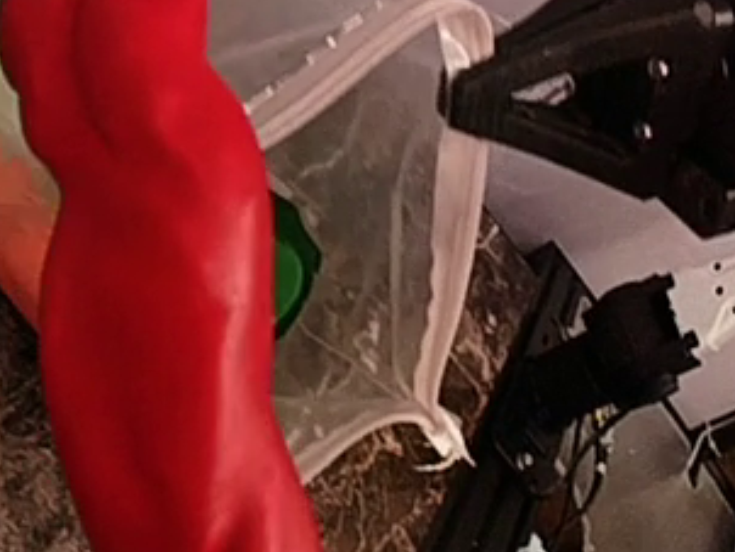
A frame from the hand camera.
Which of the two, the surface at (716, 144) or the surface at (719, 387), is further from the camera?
The surface at (719, 387)
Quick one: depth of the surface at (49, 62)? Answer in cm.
7.8 cm
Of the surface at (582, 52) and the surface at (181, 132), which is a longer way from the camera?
The surface at (582, 52)
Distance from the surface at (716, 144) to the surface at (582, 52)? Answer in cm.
5.5 cm
